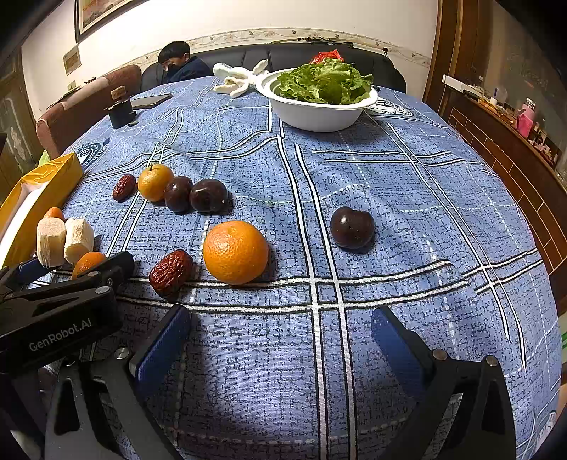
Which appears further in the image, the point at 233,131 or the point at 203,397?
the point at 233,131

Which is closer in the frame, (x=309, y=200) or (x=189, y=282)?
(x=189, y=282)

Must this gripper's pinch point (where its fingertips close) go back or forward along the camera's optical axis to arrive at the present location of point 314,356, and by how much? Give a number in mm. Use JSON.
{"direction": "back", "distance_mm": 31}

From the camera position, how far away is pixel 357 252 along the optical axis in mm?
135

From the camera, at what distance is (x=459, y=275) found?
0.097 m

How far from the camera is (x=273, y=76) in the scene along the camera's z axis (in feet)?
0.764

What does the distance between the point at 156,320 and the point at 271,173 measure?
0.148 meters

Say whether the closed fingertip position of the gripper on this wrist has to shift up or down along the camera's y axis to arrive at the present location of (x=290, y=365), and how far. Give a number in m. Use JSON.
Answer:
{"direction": "down", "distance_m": 0.023}

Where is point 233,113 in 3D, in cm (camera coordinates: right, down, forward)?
(-6.7, -18.9, 26.9)

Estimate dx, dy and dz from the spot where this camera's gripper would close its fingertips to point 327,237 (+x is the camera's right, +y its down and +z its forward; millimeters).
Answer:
(30, -41, 13)

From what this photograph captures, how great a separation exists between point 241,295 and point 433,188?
0.668 ft

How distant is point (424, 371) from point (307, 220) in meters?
0.119

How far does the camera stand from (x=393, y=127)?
0.237 m

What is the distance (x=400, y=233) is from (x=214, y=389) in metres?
0.138

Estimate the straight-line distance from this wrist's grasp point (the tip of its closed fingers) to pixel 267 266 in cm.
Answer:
2.5

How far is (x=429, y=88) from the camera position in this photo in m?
0.899

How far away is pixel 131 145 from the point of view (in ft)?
0.722

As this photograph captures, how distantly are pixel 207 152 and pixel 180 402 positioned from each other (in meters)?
0.224

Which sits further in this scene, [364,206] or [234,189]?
[234,189]

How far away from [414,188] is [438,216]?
0.037m

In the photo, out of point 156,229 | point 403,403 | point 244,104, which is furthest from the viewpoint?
point 244,104

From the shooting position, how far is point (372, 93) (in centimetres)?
20.3

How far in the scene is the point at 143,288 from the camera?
0.392 feet

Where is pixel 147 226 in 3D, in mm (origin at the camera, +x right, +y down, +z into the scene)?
(-106, -14, 151)

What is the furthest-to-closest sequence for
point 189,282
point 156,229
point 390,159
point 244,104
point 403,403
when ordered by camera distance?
point 244,104
point 390,159
point 156,229
point 189,282
point 403,403

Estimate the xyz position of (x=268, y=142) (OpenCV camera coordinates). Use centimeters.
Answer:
(-1.0, -9.4, 18.4)

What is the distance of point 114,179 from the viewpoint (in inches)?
7.72
